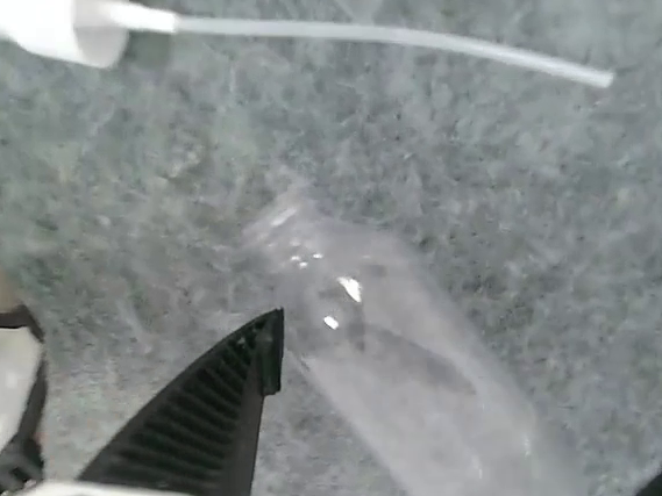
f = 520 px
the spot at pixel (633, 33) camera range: 5.0 inches
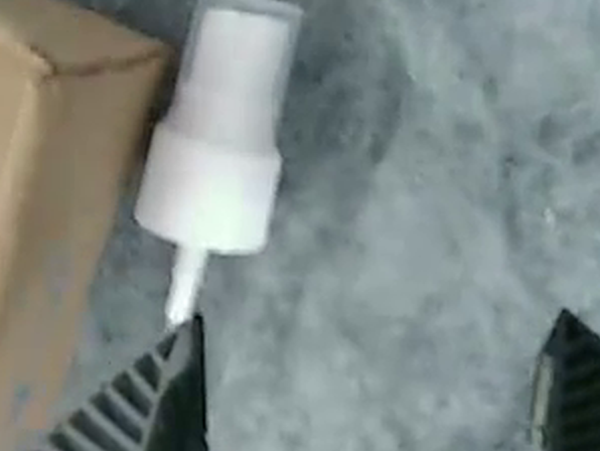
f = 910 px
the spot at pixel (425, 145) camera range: 6.3 inches
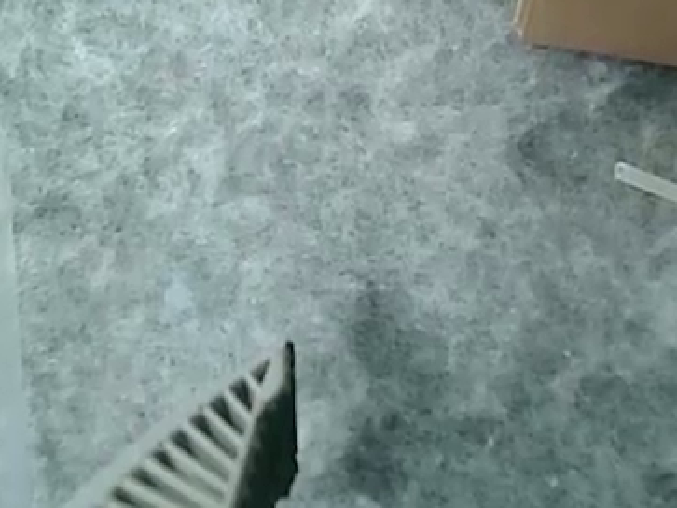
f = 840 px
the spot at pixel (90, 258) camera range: 6.3 inches
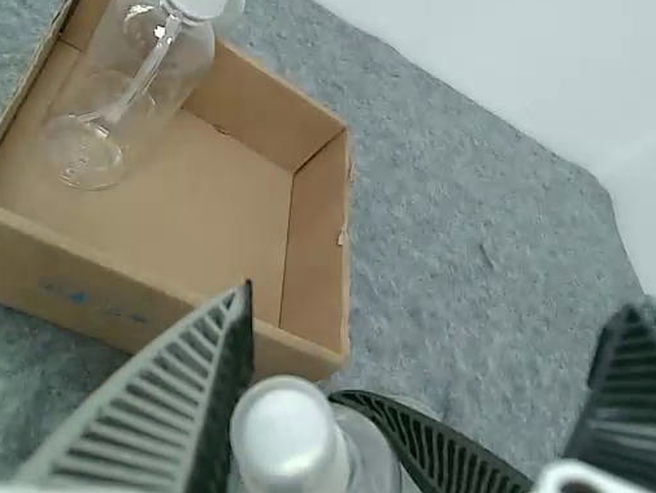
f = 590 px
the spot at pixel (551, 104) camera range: 27.4 inches
